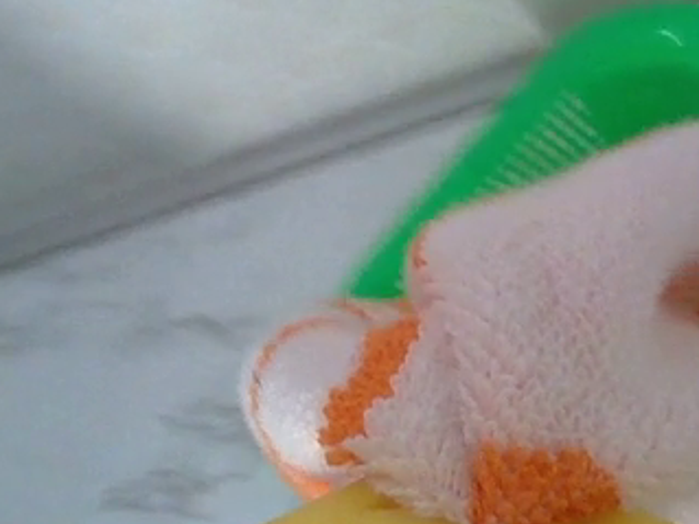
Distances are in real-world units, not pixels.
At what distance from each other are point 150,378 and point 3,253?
0.521 feet

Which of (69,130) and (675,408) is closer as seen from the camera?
(675,408)

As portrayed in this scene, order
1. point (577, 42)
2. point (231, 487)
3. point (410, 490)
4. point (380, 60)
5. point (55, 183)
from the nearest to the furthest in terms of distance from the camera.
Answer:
point (410, 490), point (577, 42), point (231, 487), point (380, 60), point (55, 183)

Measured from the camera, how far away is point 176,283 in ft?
1.819

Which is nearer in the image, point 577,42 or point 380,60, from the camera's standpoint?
point 577,42

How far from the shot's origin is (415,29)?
505mm

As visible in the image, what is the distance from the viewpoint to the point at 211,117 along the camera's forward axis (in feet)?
1.804

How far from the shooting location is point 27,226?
0.614 m

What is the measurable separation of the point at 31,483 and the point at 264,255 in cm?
18.3

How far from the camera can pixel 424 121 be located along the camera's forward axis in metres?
0.539

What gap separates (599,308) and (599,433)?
0.013 meters

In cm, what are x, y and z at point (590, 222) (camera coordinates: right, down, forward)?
(2.7, -0.4, 9.5)

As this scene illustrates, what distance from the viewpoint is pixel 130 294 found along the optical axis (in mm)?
563

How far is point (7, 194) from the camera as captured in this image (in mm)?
591

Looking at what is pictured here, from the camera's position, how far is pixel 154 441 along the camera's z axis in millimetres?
517

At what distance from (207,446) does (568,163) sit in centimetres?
25.2

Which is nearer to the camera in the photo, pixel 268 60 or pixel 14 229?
pixel 268 60

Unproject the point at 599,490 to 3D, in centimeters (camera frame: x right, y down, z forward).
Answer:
(2.3, 2.1, 7.9)

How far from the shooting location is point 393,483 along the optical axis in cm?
8.2

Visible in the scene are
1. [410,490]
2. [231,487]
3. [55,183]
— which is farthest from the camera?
[55,183]

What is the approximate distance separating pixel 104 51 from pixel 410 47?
0.572ft

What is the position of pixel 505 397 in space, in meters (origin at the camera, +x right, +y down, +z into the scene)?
(0.015, 0.013, 0.082)
